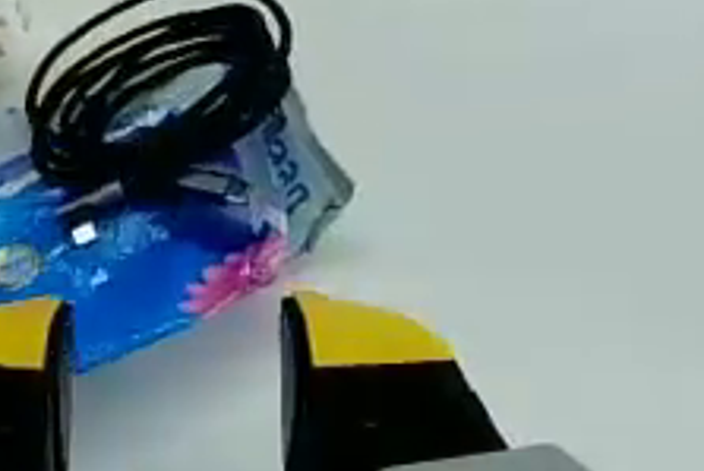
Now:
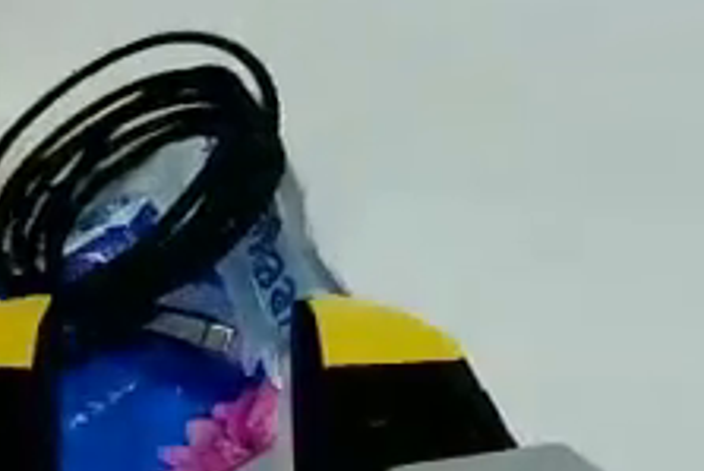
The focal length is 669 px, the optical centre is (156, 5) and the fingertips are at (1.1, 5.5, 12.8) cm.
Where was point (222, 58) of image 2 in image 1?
[246, 0]
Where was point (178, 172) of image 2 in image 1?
[200, 85]
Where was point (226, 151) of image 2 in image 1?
[241, 72]
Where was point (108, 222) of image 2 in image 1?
[138, 123]
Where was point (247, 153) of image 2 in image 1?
[260, 73]
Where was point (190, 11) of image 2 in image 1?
out of view
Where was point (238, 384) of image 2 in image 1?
[247, 237]
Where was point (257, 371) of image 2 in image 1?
[263, 230]
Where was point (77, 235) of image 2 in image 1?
[112, 131]
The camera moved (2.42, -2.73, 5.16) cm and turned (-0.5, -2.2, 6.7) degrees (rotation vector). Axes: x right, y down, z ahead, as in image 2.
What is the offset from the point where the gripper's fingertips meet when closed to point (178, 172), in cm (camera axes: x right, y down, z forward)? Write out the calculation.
Same point in image 1: (200, 85)
Lens distortion: small
Corrected for the turn = (200, 85) rotated by (0.5, 2.2, -6.7) degrees = (234, 72)
Disparity in y = 72 − 172 = -100 px
Pixels from centre = 72 − 5 = 67 px
Depth = (focal length × move down − pixels from centre × move ahead) ÷ disparity = (669 × (-2.73) − 67 × 5.16) ÷ (-100) = (-1826.37 − 345.72) ÷ (-100) = -2172.09 ÷ (-100) = 21.7 cm
Right of the camera ≈ 0.7 cm
Down from the camera ≈ 5.6 cm
Offset = (right, down, depth) − fingertips = (0.7, 5.6, 21.7) − (1.1, 5.5, 12.8) = (-0.4, 0.1, 8.9) cm
Is that point where the fingertips would close? no
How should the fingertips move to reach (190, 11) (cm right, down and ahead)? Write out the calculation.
Same point in image 1: out of view, so can't triangulate
Depth by eye ≈ 29.9 cm
Right of the camera = (x − centre x) × depth ÷ focal length = (190 − 156) × 29.9 ÷ 669 = 1.5 cm
Down from the camera = (y − centre y) × depth ÷ focal length = (11 − 5) × 29.9 ÷ 669 = 0.3 cm
Offset = (right, down, depth) − fingertips = (1.5, 0.3, 29.9) − (1.1, 5.5, 12.8) = (0.4, -5.2, 17.1) cm
Is that point where the fingertips would close? no
